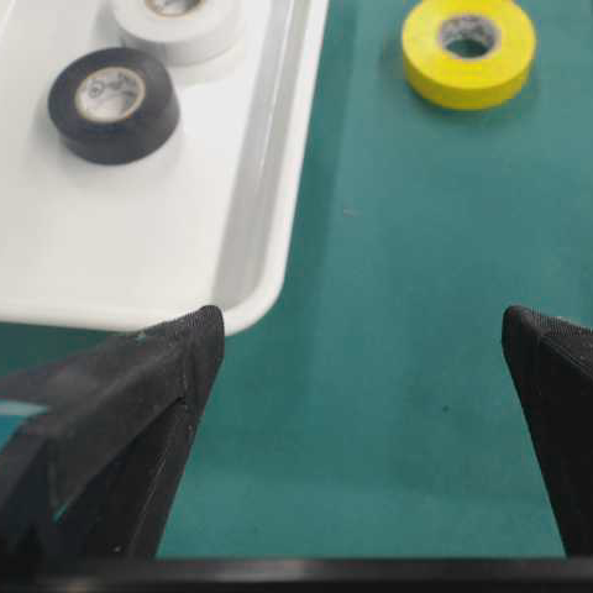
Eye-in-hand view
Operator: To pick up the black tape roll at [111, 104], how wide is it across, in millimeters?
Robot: 64 mm or so.
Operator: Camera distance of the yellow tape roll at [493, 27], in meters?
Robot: Estimated at 0.448 m.
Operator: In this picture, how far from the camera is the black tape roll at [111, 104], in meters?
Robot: Somewhere near 0.436 m.
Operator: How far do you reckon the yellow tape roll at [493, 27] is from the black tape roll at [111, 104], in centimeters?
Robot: That's roughly 22.0 cm.
